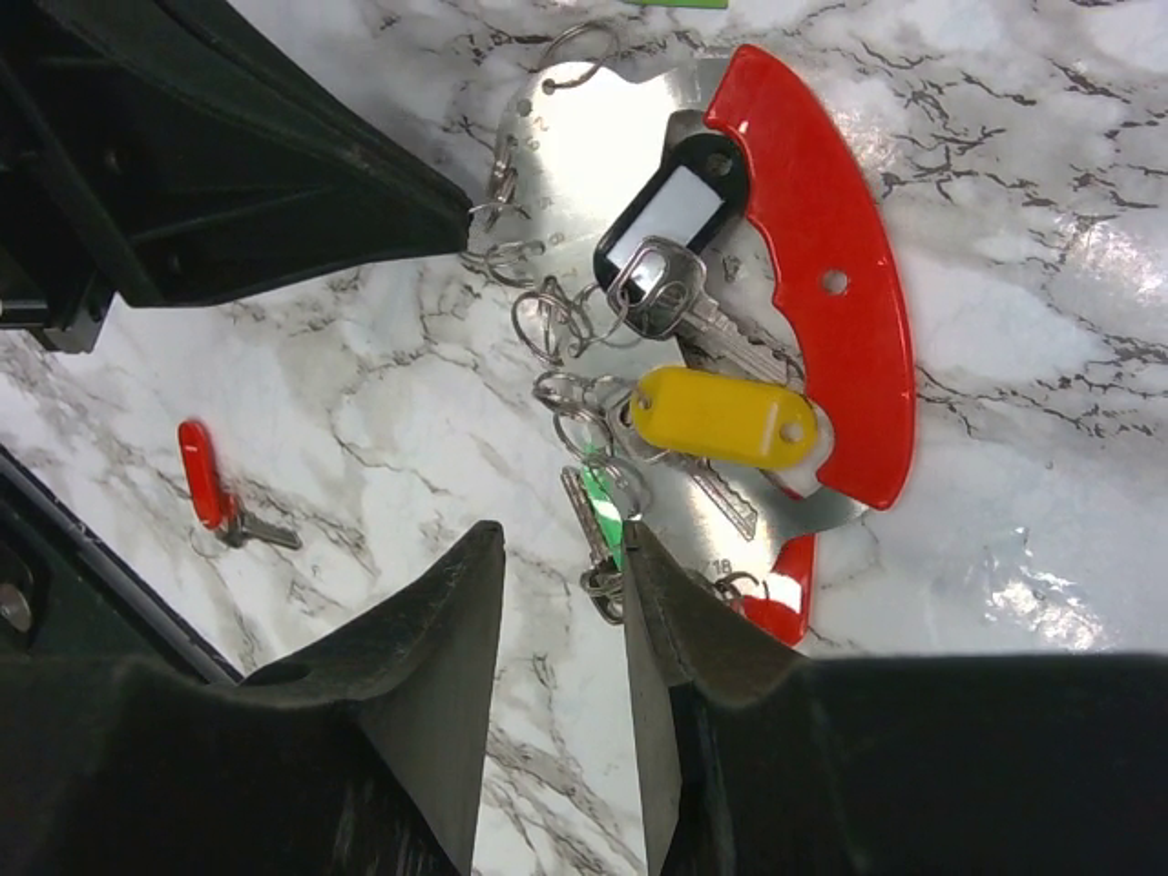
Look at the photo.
Determine the distance from the red curved handle located at (813, 210) to the yellow-headed key located at (690, 411). Measure in mm.
=> 58
What's your best estimate of how long the yellow-headed key located at (690, 411) is, in mm?
=> 49
the yellow-headed key located at (690, 411), width
Measure in mm.
=> 21
